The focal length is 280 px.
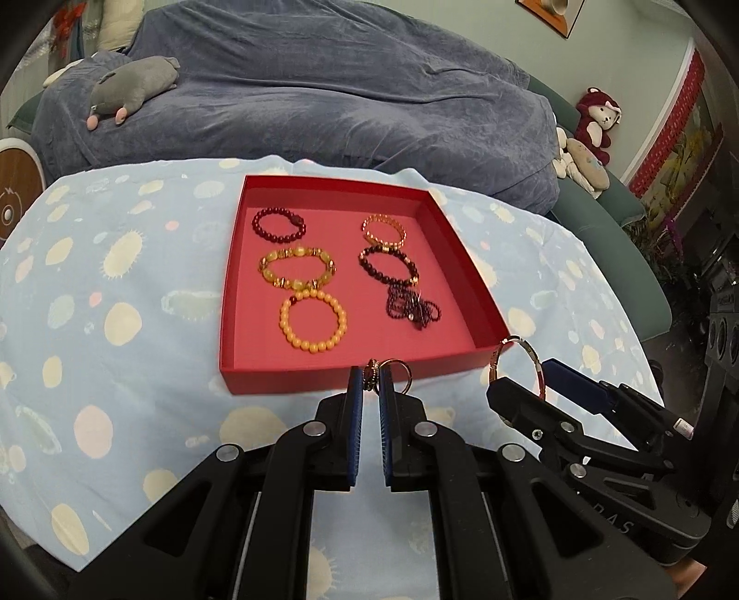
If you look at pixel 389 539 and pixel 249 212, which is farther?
pixel 249 212

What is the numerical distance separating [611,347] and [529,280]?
22.0cm

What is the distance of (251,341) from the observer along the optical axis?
0.724 feet

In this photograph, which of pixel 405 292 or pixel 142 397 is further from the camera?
pixel 405 292

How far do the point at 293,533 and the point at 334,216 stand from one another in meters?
0.349

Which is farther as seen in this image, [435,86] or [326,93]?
[435,86]

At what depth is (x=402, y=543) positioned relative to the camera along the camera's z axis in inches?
6.02

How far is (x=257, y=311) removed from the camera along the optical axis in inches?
9.45

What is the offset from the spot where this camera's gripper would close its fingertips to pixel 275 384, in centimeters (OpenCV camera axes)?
(-6.5, 2.4, 5.4)

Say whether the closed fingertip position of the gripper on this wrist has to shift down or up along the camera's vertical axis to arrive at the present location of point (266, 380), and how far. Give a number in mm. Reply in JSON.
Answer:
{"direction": "down", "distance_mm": 19}

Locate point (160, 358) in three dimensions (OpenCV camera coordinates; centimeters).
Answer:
(-17.4, 4.9, 18.5)

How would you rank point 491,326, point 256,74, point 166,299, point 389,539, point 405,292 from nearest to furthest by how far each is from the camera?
point 389,539
point 166,299
point 491,326
point 405,292
point 256,74

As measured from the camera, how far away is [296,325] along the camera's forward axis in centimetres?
24.4

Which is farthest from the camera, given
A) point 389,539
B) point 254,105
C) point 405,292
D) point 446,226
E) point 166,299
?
point 254,105

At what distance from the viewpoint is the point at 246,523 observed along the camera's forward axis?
0.165ft

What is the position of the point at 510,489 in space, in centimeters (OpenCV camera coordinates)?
(3.3, 4.4, 4.9)

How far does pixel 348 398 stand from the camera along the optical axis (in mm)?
94

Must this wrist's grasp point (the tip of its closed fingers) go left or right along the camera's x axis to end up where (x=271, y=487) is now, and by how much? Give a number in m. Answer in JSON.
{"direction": "left", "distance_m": 0.022}

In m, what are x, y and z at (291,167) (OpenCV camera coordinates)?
(-0.124, -0.209, 0.403)

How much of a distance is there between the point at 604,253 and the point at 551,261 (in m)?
0.693

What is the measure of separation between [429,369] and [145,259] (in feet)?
1.007

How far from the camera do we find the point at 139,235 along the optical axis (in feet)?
0.811

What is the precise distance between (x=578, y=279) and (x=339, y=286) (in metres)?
0.491

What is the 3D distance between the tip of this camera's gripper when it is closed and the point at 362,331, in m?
0.130

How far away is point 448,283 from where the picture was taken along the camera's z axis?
33.0 cm

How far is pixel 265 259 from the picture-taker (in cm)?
27.3

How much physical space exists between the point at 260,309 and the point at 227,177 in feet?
0.806
